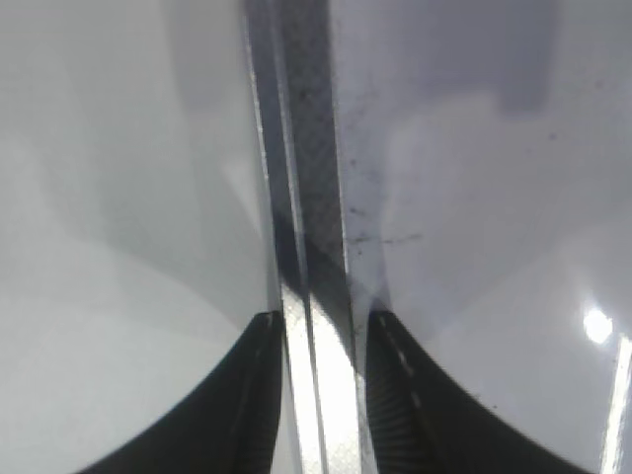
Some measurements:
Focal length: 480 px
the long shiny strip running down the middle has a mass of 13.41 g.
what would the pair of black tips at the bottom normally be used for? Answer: they're normally used for gripping and holding things.
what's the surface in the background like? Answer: it's a smooth, pale grey surface with some dark specks and soft shadows on it.
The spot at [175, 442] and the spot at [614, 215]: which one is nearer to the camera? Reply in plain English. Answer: Should be the spot at [175, 442].
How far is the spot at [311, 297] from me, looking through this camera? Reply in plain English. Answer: The depth is 12.2cm.
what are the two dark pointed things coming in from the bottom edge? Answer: the gripper's fingers
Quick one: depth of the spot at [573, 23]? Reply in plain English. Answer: That's 10.8cm.
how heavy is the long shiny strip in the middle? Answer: it has a mass of 13.41 g.
